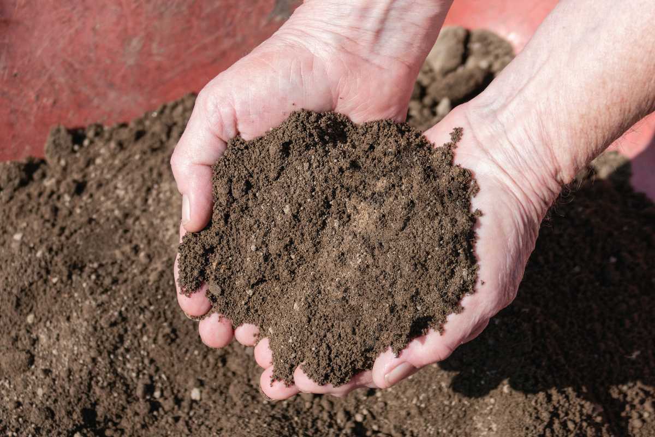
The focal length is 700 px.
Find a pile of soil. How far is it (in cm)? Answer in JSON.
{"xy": [336, 242], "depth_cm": 36.5}
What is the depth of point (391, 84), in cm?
41.1
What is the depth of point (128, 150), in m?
0.51
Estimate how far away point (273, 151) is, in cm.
36.9
